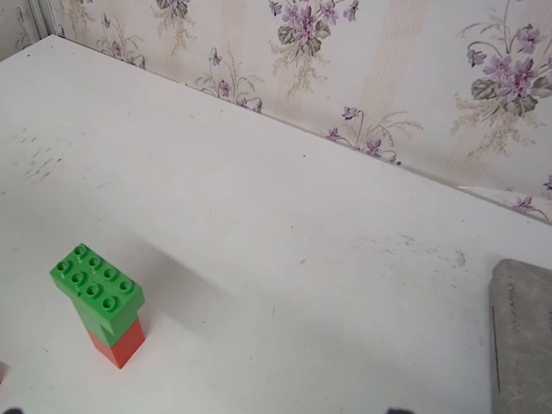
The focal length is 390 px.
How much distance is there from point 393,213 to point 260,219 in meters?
0.148

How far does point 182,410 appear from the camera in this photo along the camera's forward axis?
30.4cm

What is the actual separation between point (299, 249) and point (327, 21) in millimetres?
269

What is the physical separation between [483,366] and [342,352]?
0.114 meters

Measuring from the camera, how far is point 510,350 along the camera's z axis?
0.344 metres

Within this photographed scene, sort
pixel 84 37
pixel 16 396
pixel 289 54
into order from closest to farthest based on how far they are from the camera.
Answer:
pixel 16 396 < pixel 289 54 < pixel 84 37

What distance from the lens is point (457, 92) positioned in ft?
1.606

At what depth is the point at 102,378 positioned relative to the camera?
1.013 ft

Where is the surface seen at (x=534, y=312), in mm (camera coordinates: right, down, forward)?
(204, 81, 368)

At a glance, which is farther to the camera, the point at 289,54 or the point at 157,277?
the point at 289,54

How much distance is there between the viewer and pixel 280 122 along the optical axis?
1.861 ft

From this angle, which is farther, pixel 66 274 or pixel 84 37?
pixel 84 37

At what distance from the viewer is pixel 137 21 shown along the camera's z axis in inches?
24.45

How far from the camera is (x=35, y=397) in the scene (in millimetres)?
290

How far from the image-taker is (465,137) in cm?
51.3

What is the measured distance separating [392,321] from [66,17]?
2.391 ft

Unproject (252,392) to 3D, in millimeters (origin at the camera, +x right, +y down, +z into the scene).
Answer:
(-21, 141, 322)

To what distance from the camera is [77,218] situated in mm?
414

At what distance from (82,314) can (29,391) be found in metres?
0.096

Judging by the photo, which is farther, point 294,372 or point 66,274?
point 294,372

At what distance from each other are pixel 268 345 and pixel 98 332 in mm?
148

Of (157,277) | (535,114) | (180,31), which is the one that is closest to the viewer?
(157,277)

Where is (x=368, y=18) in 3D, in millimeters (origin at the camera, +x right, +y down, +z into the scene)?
(100, -203, 484)
